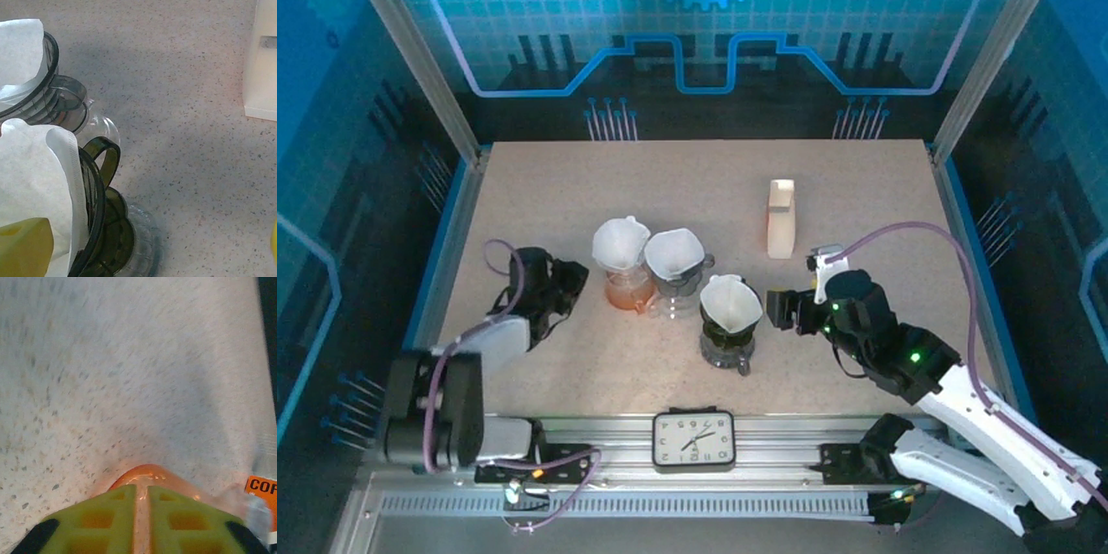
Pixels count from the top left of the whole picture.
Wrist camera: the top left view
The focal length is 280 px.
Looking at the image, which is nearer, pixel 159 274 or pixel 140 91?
pixel 159 274

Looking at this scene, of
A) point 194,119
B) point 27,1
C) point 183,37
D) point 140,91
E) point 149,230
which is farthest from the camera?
point 27,1

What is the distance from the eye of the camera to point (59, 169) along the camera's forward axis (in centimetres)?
16.3

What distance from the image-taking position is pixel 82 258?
0.15 metres

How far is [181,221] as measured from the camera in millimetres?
309

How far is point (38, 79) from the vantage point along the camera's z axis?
22.8 centimetres

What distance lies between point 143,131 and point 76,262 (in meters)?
0.25

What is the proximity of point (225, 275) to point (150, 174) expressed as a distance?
0.14 m

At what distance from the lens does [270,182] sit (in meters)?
0.30

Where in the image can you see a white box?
(275,50)

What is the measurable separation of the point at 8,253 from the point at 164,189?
0.27m

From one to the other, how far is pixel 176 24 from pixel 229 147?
259 mm

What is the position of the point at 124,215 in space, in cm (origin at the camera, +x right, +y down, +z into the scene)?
(-1.2, 6.3, 23.0)

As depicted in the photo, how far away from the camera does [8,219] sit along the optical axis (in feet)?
0.61

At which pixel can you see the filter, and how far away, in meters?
[8,176], 0.188 meters

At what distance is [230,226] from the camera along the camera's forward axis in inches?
11.49

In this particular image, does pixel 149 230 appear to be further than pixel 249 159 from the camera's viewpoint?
No

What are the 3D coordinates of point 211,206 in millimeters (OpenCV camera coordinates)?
(82, 76, 308)

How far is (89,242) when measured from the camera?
5.92 inches
